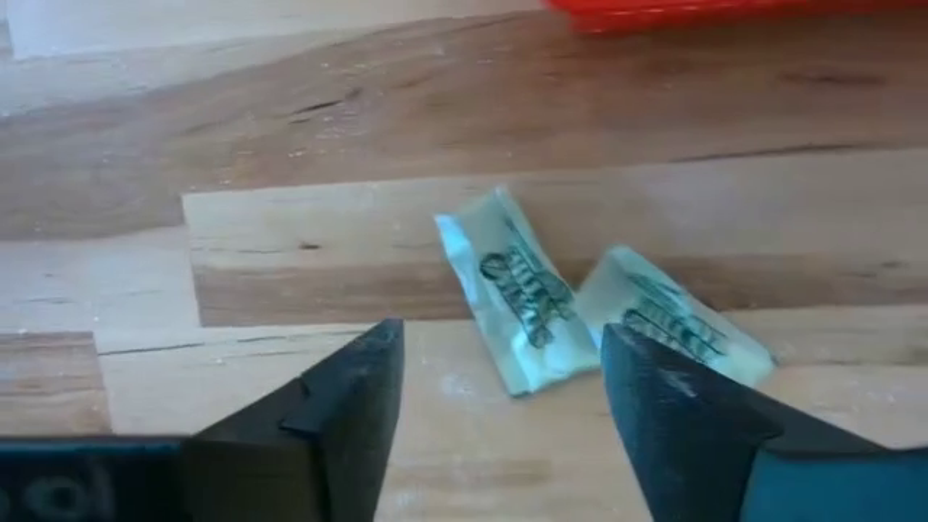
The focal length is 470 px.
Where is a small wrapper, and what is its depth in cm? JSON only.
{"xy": [516, 290], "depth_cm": 14.2}
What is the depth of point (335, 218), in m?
0.144
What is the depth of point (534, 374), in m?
0.147
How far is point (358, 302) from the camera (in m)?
0.148
